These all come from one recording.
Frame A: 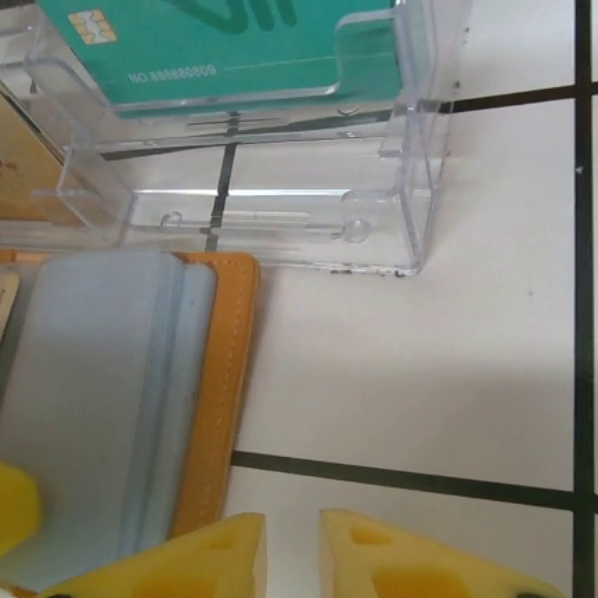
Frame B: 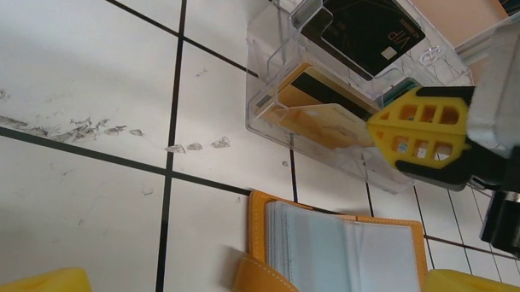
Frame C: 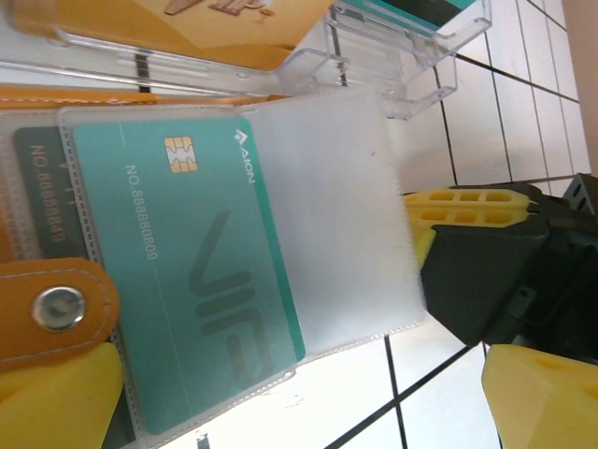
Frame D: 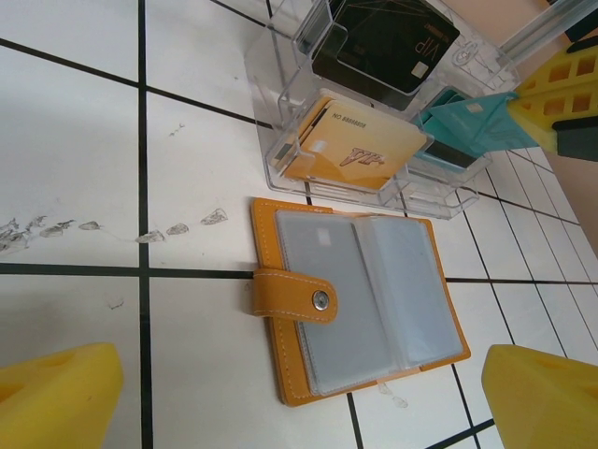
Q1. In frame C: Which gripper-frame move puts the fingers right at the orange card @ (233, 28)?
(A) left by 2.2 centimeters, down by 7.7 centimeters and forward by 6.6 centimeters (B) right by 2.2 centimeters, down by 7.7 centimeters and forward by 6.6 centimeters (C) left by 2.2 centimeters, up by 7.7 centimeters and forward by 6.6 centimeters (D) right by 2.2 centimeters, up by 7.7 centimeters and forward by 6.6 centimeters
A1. (C)

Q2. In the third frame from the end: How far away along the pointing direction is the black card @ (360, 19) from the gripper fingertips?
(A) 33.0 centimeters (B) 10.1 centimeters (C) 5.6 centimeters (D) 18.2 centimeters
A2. (D)

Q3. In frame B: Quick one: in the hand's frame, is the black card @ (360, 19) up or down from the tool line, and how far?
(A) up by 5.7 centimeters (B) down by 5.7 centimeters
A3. (A)

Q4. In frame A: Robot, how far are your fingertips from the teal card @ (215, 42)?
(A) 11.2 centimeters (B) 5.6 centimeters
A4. (A)

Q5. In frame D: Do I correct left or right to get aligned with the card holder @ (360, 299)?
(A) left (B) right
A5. (B)

